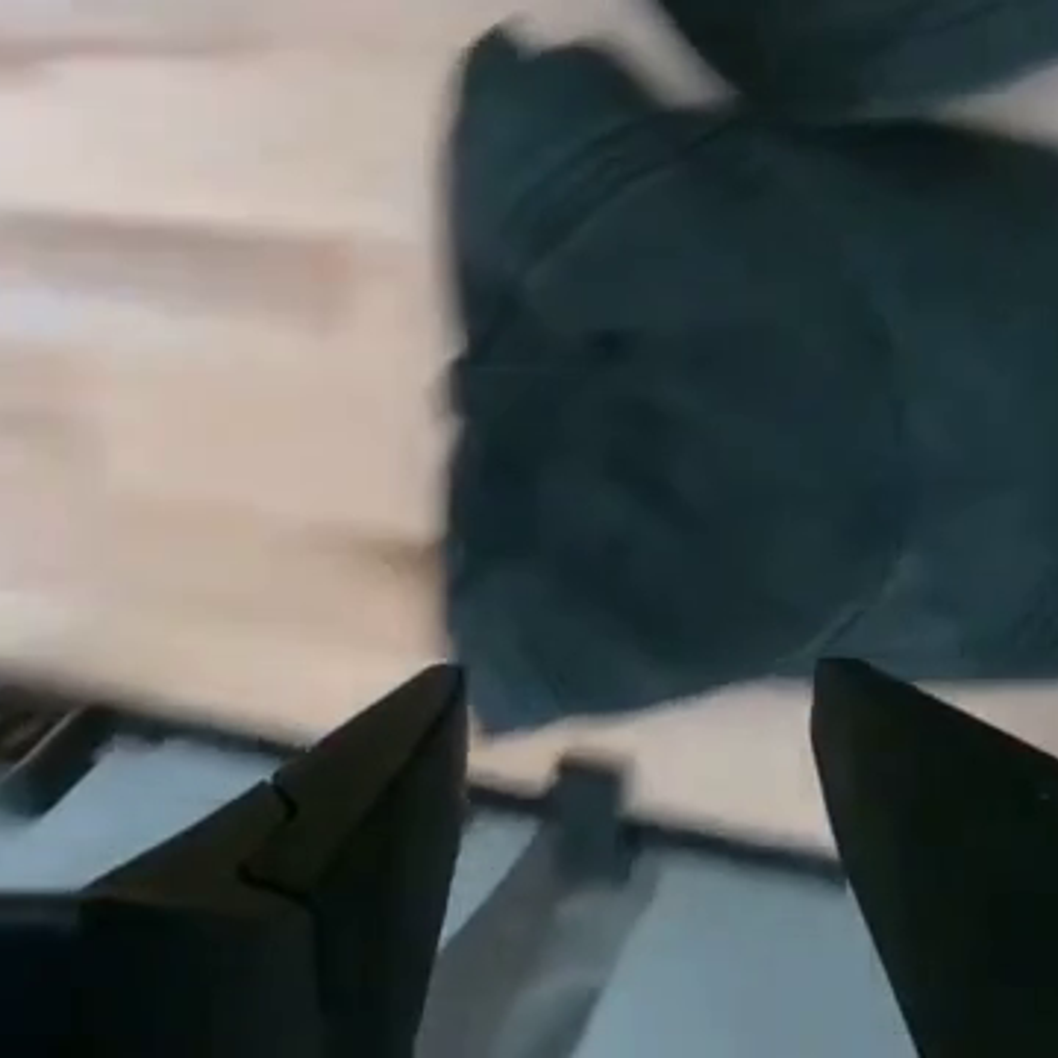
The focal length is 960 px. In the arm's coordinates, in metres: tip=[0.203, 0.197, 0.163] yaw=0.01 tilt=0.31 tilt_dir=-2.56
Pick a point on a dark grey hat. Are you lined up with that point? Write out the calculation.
Dark grey hat: pixel (865, 380)
Spot straight below the gripper: (747, 330)
Gap right in the image ~ 0.028 m
Gap up in the image ~ -0.008 m
Image right, in the arm's axes = (cos(yaw), sin(yaw)) = (cos(0.01), sin(0.01)) = (1.000, 0.010)
Image up, in the arm's axes = (-sin(yaw), cos(yaw)) = (-0.010, 1.000)
Move = gap right * image right + gap up * image up = 0.028 * (1.000, 0.010) + (-0.008) * (-0.010, 1.000) = (0.028, -0.008) m
Goal = tip + move = (0.203, 0.197) + (0.028, -0.008) = (0.231, 0.189) m
Length of the move = sqrt(0.028**2 + (-0.008)**2) = 0.029 m
Lined up (within 0.02 m)? 0.029 >= 0.02, so no
